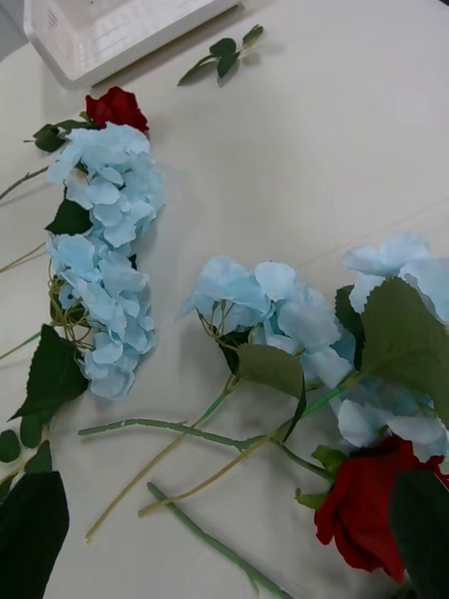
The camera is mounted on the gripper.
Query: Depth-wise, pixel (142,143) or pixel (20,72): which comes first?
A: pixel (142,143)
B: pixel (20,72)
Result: A
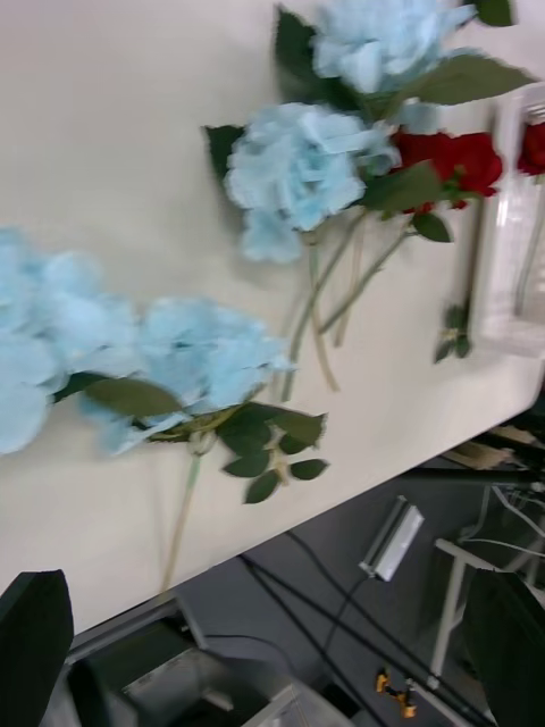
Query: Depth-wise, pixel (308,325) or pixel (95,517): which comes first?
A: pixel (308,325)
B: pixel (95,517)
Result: B
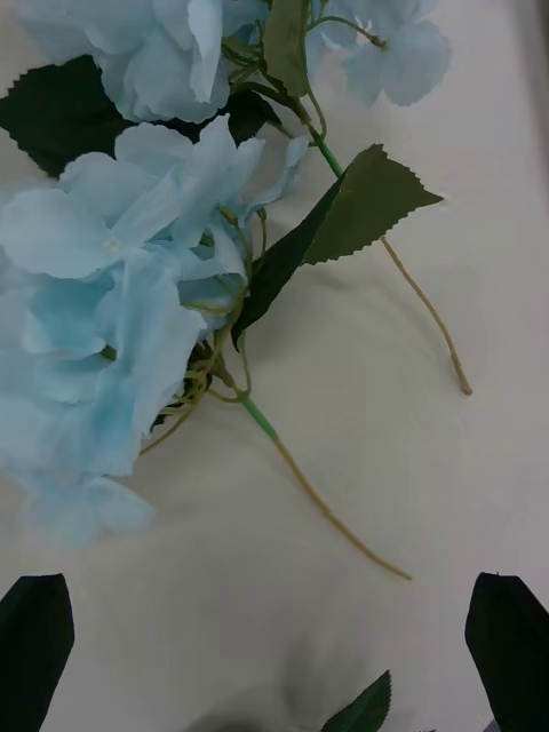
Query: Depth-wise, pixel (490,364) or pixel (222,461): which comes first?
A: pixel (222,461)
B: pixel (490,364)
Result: A
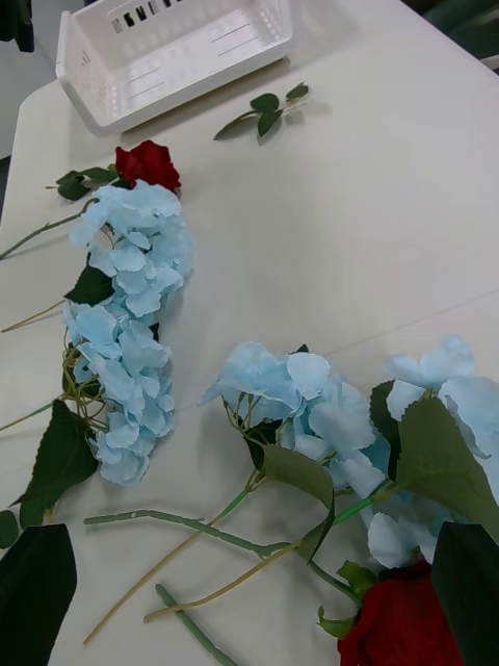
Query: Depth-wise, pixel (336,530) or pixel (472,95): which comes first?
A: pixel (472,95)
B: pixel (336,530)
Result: B
